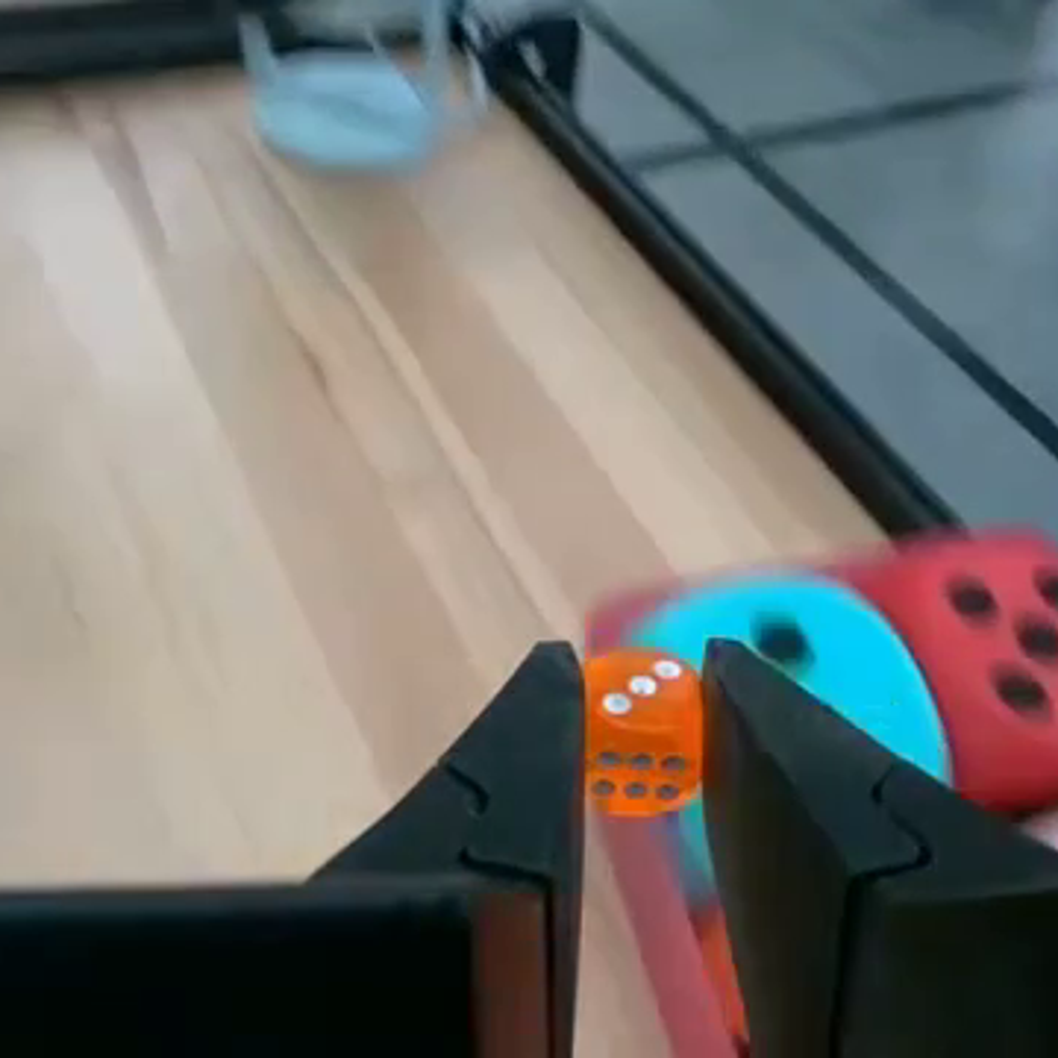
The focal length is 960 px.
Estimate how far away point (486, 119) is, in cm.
58.1
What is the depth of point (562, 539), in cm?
38.8
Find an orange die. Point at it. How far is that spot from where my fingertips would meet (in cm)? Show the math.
Where the fingertips would meet: at (650, 688), depth: about 10.9 cm
Orange die: at (642, 686), depth: about 10.4 cm
Forward = object depth - fingertip depth = 10.4 - 10.9 = -0.5 cm
Right of the fingertips: about -0.1 cm
Down from the fingertips: about -0.1 cm
Total distance = sqrt(forward^2 + right^2 + down^2) = sqrt((-0.5)^2 + (-0.1)^2 + (-0.1)^2) = 0.5 cm
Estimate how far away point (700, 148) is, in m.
2.188
